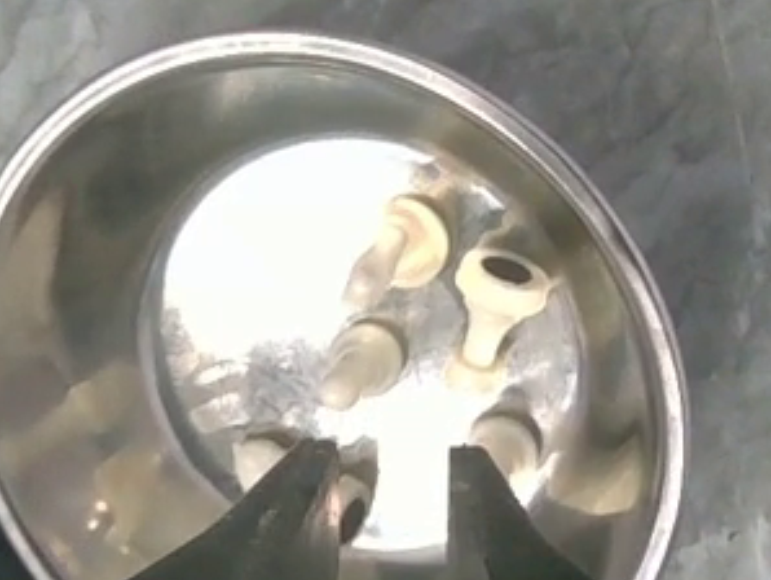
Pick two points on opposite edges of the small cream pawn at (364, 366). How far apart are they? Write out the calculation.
Real span ≈ 1.8 cm
Edge pixels: (353, 405), (378, 323)
Span in pixels = sqrt((378 - 353)^2 + (405 - 323)^2) = 86 px
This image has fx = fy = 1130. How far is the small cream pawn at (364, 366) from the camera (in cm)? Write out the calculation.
Distance = focal length * real span / span in pixels = 1130 * 1.8 / 86 = 23.7 cm
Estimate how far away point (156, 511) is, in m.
0.249
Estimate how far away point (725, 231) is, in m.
0.213
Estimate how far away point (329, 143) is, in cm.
22.4
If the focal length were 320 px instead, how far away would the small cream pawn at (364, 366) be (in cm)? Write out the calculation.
Distance = focal length * real span / span in pixels = 320 * 1.8 / 86 = 6.7 cm
